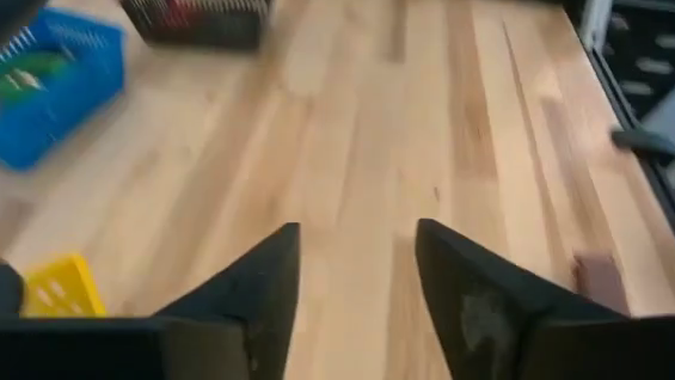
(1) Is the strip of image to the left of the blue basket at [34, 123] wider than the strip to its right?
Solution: no
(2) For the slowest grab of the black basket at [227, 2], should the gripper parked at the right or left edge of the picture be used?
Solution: right
